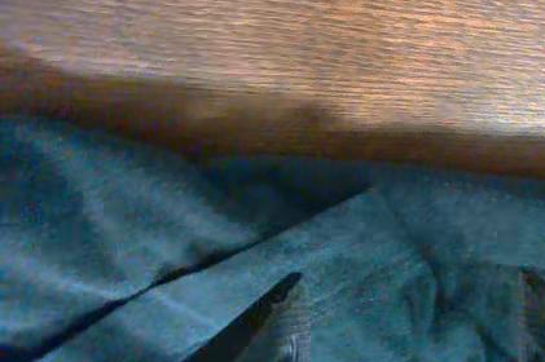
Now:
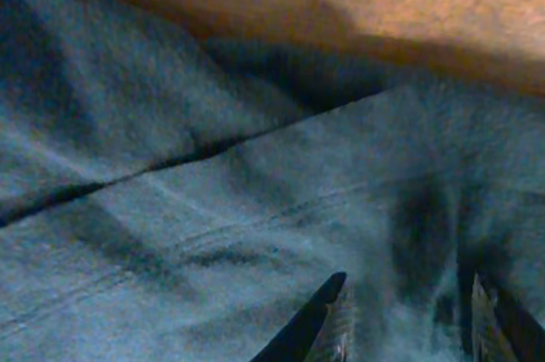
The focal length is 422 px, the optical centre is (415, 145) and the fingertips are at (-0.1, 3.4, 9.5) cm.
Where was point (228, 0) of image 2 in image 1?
[225, 122]
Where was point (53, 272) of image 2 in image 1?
out of view
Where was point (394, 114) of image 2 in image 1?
[371, 213]
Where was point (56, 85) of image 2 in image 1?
[78, 224]
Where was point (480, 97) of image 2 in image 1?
[460, 185]
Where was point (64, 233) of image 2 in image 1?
[84, 361]
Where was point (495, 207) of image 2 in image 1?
[488, 284]
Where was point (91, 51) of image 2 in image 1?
[103, 190]
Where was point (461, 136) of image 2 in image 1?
[447, 220]
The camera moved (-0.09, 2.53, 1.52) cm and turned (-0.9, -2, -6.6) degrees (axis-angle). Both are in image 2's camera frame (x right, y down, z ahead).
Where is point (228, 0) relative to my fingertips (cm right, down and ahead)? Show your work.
Match in image 1: (225, 122)
Lens distortion: small
Corrected for the turn = (225, 122) rotated by (0.9, 2, 6.6) degrees = (246, 95)
Shift in y = 95 - 0 = 95 px
Pixels from centre = 95 - 145 = -50 px
Depth = (focal length * move down - pixels from centre * move ahead) / shift = (422 * 2.53 - (-50) * 1.52) / 95 = (1067.66 - (-76)) / 95 = 1143.66 / 95 = 12.0 cm
Right of the camera = (x - centre x) * depth / focal length = (228 - 415) * 12.0 / 422 = -5.3 cm
Down from the camera = (y - centre y) * depth / focal length = (0 - 145) * 12.0 / 422 = -4.1 cm
Offset = (right, down, depth) - fingertips = (-5.3, -4.1, 12.0) - (-0.1, 3.4, 9.5) = (-5.2, -7.5, 2.5) cm
Between the fingers? no
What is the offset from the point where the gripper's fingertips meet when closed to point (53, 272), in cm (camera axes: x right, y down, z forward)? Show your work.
Match in image 1: out of view, so can't triangulate
Depth: about 11.8 cm
Right of the camera: about -10.3 cm
Down from the camera: about 3.6 cm
Offset = (right, down, depth) - fingertips = (-10.3, 3.6, 11.8) - (-0.1, 3.4, 9.5) = (-10.2, 0.2, 2.3) cm
Between the fingers? no
